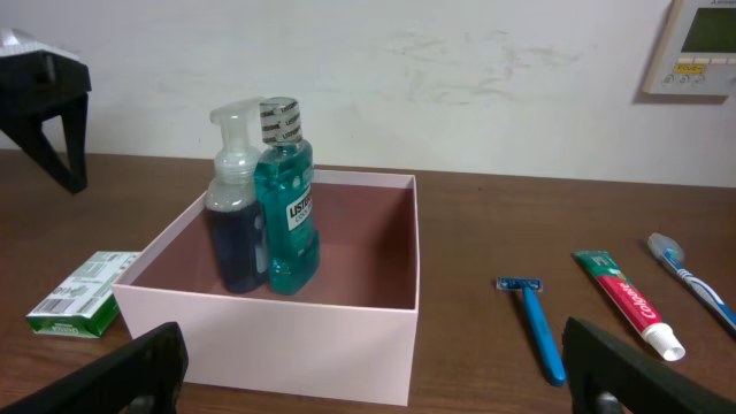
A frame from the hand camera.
**Question:** Where is the mouthwash bottle at <284, 170> left-right relative to the gripper fingers, and how far? (in centimetres)
**Answer:** 6.6 centimetres left

**Question:** Distance from the jaw tips to the mouthwash bottle at <284, 170> along the approach axis? (in centimetres)
**Answer:** approx. 21.2 centimetres

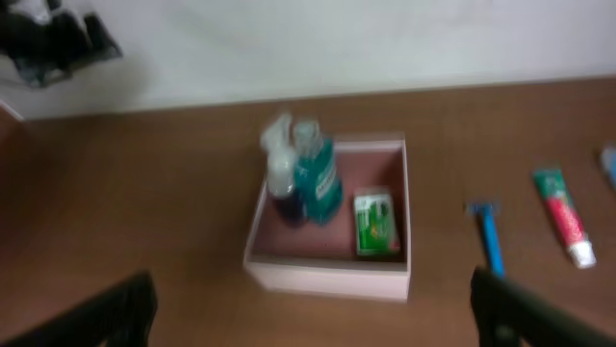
**Question:** Where is the teal mouthwash bottle at <318, 179> left-right relative to the gripper fingers, and how far? (in centimetres)
**Answer:** 1.5 centimetres right

**Question:** Distance from the jaw tips to the teal mouthwash bottle at <318, 179> along the approach axis? (in centimetres)
**Answer:** approx. 29.1 centimetres

